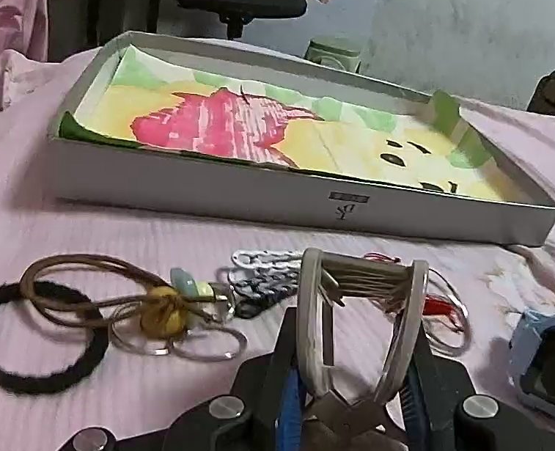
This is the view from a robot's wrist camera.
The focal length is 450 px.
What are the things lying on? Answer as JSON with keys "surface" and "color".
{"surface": "cloth", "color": "pink"}
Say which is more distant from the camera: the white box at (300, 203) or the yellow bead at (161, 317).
the white box
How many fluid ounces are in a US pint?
16 fluid ounces
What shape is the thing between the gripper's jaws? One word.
Loop
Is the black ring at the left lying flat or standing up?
Lying flat
